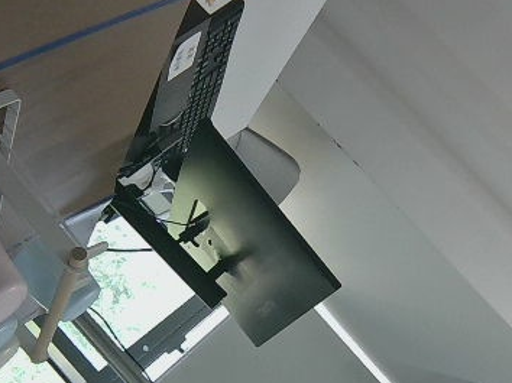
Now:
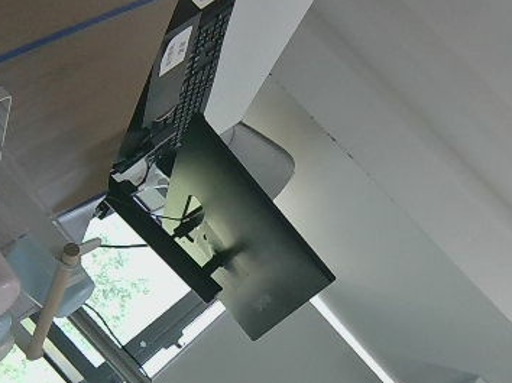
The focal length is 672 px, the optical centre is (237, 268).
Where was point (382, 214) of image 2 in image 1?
[387, 222]
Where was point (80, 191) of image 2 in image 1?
[87, 194]
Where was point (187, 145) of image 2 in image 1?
[194, 150]
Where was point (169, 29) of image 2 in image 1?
[179, 34]
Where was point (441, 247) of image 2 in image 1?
[446, 256]
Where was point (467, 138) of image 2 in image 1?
[474, 146]
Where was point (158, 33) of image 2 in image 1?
[167, 38]
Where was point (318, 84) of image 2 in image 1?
[325, 91]
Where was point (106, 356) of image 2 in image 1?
[109, 359]
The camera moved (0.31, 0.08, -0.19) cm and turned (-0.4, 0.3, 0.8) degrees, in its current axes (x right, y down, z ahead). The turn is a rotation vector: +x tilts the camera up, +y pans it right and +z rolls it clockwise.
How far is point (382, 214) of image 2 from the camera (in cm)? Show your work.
Same point in image 1: (387, 222)
Lens distortion: small
Without the rotation = (387, 222) rotated by (0.4, -0.3, -0.8) degrees = (383, 215)
Disparity in x = 383 − 382 = 1 px, too small to triangulate
Depth ≈ 237.8 cm
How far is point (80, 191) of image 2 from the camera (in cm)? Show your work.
Same point in image 1: (87, 194)
Lens distortion: small
Without the rotation = (87, 194) rotated by (0.4, -0.3, -0.8) degrees = (82, 191)
Disparity in x = 82 − 80 = 2 px, too small to triangulate
Depth ≈ 97.9 cm
